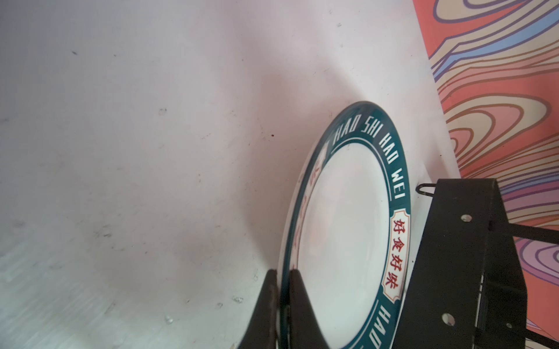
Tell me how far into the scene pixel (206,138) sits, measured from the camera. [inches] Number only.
4.5

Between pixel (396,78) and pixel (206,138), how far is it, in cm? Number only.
24.4

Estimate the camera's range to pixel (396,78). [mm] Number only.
244

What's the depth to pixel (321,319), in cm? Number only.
14.7

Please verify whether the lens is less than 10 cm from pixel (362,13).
No

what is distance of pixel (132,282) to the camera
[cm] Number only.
9.5

